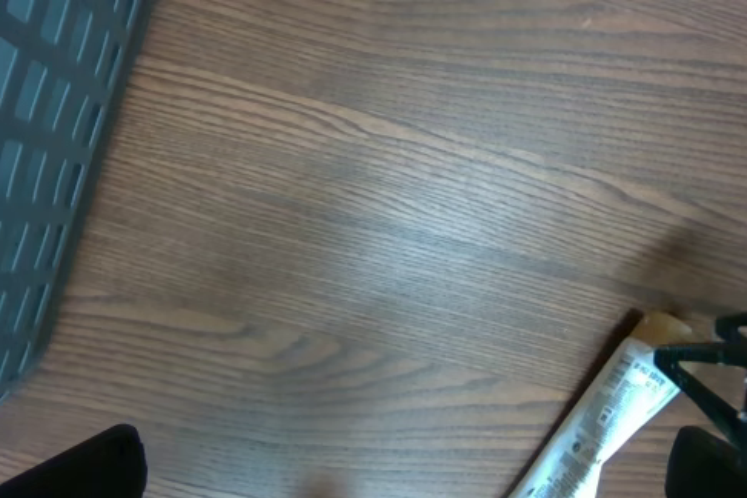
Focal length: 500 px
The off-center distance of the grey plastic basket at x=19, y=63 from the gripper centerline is 15.4 cm to the left.
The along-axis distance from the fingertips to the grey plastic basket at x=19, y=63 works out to 14.9 cm.
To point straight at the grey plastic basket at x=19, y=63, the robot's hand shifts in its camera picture up.
